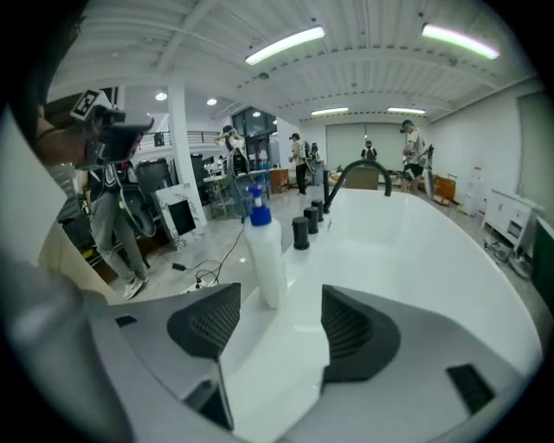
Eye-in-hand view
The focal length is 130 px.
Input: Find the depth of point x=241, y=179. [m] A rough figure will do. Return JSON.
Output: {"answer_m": 2.2}
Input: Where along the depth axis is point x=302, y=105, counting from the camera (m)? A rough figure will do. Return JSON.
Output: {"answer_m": 3.5}
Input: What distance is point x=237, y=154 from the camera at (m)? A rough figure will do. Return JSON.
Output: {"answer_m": 1.9}
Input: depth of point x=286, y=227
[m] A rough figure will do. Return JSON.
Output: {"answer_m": 2.0}
